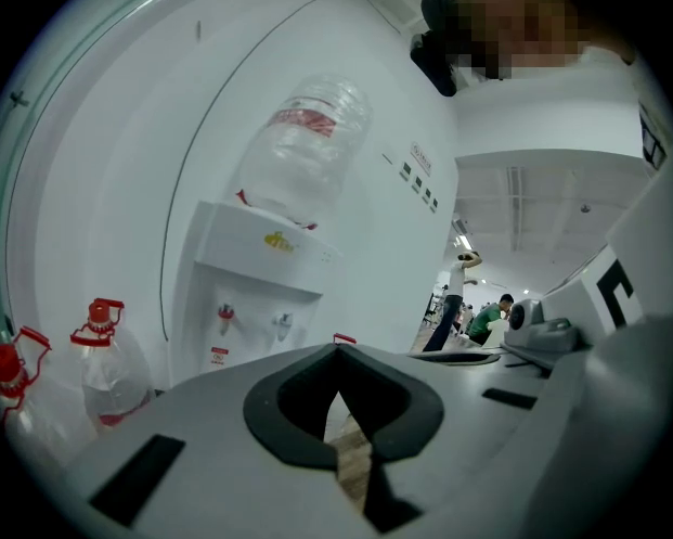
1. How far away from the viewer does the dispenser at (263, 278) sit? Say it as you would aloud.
Two hundred sixty-one millimetres.
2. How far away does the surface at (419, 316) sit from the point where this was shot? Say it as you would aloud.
One thousand one hundred ninety-nine millimetres.
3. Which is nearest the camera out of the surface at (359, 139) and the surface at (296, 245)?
The surface at (296, 245).
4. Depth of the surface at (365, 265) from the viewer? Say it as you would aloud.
Seven hundred fifty-eight millimetres.
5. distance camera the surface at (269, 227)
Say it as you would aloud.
Two hundred forty-nine millimetres.
